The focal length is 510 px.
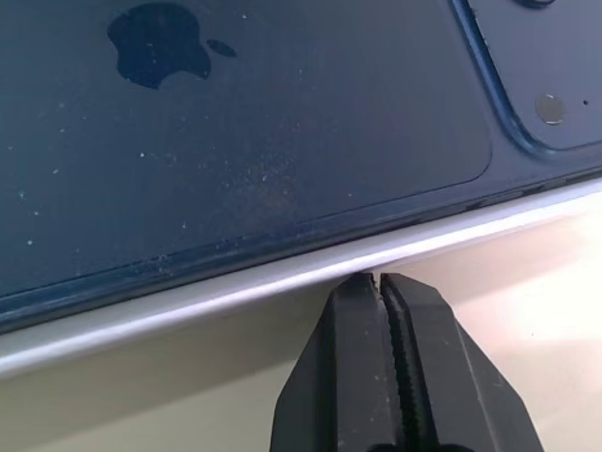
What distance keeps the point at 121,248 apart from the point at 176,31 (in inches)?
1.53

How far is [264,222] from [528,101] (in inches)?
2.40

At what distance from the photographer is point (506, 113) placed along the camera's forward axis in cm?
10.2

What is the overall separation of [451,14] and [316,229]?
55 mm

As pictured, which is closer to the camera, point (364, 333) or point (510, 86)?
point (364, 333)

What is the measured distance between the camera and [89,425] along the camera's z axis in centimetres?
9.6

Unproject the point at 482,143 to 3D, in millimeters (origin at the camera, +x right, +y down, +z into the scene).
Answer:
(35, -16, 98)

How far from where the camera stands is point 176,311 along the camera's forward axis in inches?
3.06

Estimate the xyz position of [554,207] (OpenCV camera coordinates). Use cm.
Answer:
(5.2, -0.4, 10.3)

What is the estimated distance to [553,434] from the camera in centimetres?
12.1

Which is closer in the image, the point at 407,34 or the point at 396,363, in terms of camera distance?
the point at 396,363

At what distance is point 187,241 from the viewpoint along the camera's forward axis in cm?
7.9

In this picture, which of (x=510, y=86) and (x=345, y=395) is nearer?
(x=345, y=395)

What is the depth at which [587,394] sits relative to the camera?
0.420 feet

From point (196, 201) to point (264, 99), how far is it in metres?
0.02

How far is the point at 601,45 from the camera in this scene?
0.11 metres

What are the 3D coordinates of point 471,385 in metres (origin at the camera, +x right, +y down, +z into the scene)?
(0.022, 0.020, 0.063)

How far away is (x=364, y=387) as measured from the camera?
0.06 m

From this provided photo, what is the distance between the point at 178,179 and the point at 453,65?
5.8 cm

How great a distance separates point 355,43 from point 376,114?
0.01 m

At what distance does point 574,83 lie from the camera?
0.354 ft
